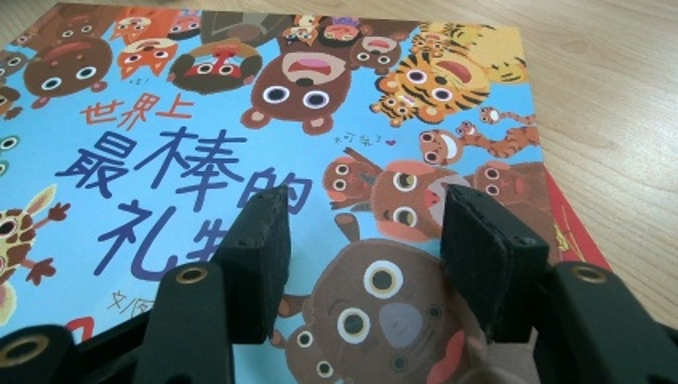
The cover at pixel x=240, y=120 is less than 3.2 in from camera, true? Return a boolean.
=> false
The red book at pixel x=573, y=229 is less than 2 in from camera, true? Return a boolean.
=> false
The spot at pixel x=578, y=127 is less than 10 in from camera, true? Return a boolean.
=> true
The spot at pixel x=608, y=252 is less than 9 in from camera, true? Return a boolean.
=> true
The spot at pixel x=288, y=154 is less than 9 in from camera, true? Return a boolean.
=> true
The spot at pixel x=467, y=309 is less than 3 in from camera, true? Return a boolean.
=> false
